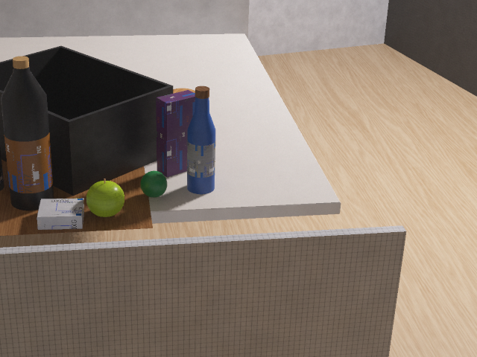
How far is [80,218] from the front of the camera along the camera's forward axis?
1.68 metres

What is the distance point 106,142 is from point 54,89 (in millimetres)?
427

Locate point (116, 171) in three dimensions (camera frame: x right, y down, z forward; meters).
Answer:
(-0.269, -0.016, 1.885)

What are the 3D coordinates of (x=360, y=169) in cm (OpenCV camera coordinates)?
(51.4, -3.6, 360.2)

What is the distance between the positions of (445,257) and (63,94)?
4.914 feet

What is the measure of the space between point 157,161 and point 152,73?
0.65m

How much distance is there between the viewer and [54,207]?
5.587 feet

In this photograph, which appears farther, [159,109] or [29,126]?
[159,109]

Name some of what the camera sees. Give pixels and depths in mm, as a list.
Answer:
- bottle (27, 138): 1674 mm

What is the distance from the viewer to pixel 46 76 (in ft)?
7.06

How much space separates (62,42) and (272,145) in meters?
0.98

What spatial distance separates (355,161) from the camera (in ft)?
12.05

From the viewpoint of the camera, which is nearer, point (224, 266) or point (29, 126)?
point (224, 266)

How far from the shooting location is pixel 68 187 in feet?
5.94

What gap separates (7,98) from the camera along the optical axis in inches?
64.88

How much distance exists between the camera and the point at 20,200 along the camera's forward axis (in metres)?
1.74

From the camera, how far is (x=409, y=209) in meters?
3.30

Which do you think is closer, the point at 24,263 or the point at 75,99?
the point at 24,263
